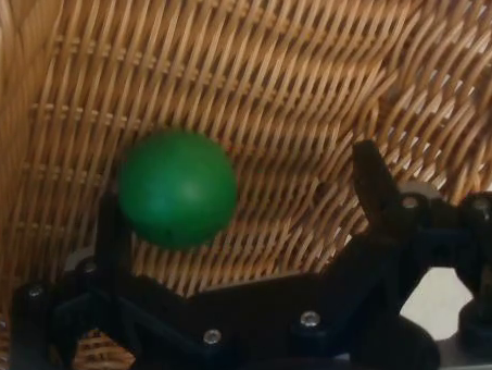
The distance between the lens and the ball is 22.5cm.
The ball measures 4.4cm across.
